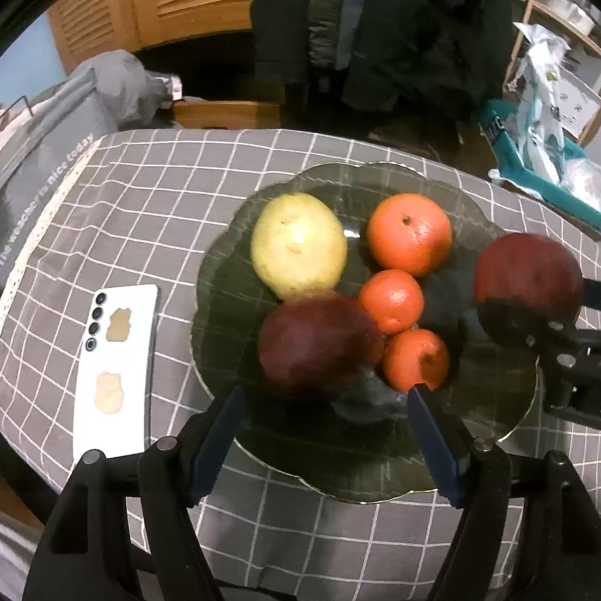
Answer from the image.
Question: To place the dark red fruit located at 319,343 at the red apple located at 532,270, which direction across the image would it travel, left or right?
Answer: Right.

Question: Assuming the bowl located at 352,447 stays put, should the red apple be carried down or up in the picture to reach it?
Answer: Down.

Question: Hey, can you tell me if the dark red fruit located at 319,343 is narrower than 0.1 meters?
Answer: Yes.

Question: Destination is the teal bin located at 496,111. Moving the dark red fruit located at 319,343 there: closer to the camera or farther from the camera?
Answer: Farther.

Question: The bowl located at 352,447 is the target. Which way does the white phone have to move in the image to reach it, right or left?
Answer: Right.

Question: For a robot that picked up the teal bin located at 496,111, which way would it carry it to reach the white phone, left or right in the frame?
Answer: Left.

